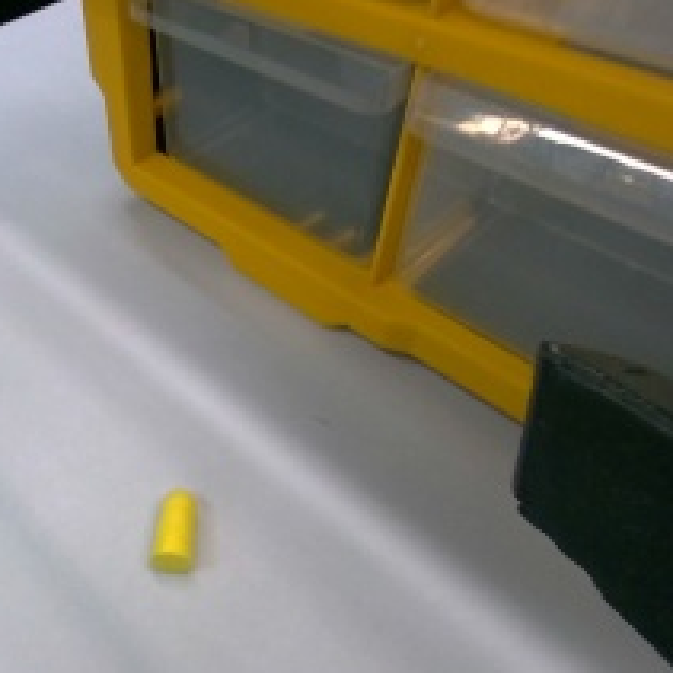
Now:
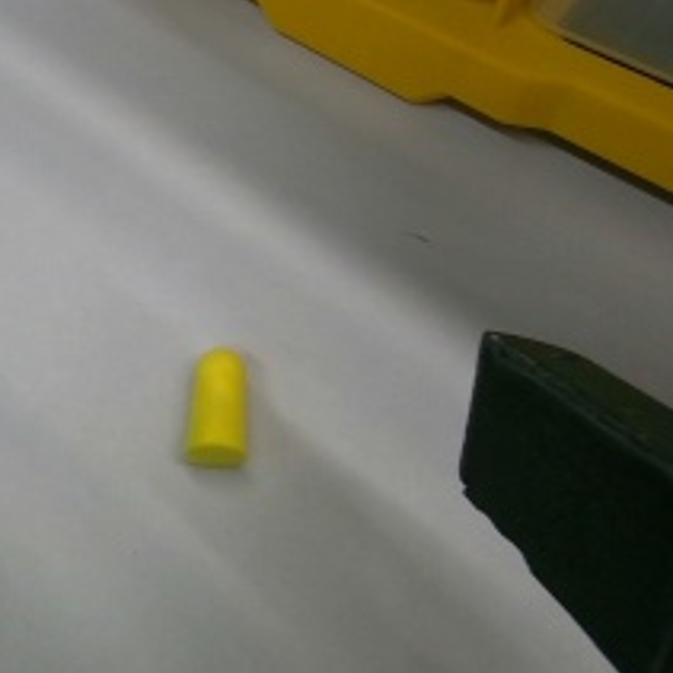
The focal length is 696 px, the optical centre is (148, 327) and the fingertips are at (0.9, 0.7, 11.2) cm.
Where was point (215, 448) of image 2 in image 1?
[170, 556]
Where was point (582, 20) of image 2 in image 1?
[425, 287]
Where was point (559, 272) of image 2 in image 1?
[419, 453]
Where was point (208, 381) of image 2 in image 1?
[169, 510]
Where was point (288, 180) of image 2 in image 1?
[235, 374]
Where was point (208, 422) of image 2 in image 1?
[166, 538]
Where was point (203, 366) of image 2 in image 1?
[166, 500]
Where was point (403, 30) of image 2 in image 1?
[314, 281]
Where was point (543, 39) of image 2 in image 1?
[401, 297]
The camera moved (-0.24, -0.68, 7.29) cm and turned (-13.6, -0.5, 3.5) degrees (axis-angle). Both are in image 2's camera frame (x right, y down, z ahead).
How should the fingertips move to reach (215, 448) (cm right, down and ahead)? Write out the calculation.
Same point in image 1: (170, 556)
Lens distortion: small
Corrected for the turn = (170, 556) rotated by (13.6, 0.5, -3.5) degrees = (183, 381)
Disparity in y = 381 − 448 = -67 px
Pixels from centre = 381 − 327 = 54 px
Depth = (focal length × move down − pixels from centre × move ahead) / disparity = (696 × (-0.68) − 54 × 7.29) / (-67) = (-473.28 − 393.66) / (-67) = -866.94 / (-67) = 12.9 cm
Right of the camera = (x − centre x) × depth / focal length = (215 − 148) × 12.9 / 696 = 1.2 cm
Down from the camera = (y − centre y) × depth / focal length = (448 − 327) × 12.9 / 696 = 2.2 cm
Offset = (right, down, depth) − fingertips = (1.2, 2.2, 12.9) − (0.9, 0.7, 11.2) = (0.3, 1.5, 1.7) cm
If I closed now, would that point be between the fingertips? no
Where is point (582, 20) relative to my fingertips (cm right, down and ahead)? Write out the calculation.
Same point in image 1: (425, 287)
Lens distortion: small
Corrected for the turn = (425, 287) rotated by (13.6, 0.5, -3.5) degrees = (437, 97)
Disparity in x = 437 − 582 = -145 px
Pixels from centre = 437 − 148 = 289 px
Depth = (focal length × move right − pixels from centre × move ahead) / disparity = (696 × (-0.24) − 289 × 7.29) / (-145) = (-167.04 − 2106.81) / (-145) = -2273.85 / (-145) = 15.7 cm
Right of the camera = (x − centre x) × depth / focal length = (582 − 148) × 15.7 / 696 = 9.8 cm
Down from the camera = (y − centre y) × depth / focal length = (20 − 327) × 15.7 / 696 = -6.9 cm
Offset = (right, down, depth) − fingertips = (9.8, -6.9, 15.7) − (0.9, 0.7, 11.2) = (8.9, -7.6, 4.5) cm
If I closed now, would that point be between the fingertips? no
